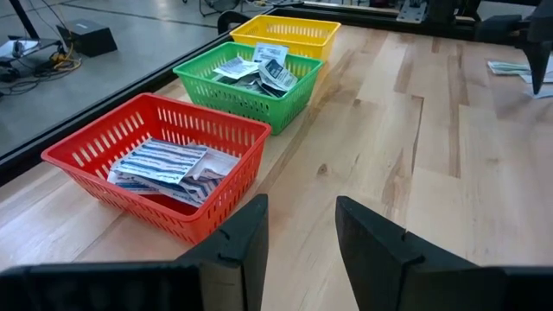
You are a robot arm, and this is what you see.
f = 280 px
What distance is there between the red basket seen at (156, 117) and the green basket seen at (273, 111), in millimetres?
It's about 124mm.
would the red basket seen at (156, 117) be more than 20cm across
No.
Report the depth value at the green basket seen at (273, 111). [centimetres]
The camera is 31cm from the green basket seen at (273, 111).
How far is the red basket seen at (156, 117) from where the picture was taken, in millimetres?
Looks like 296mm.
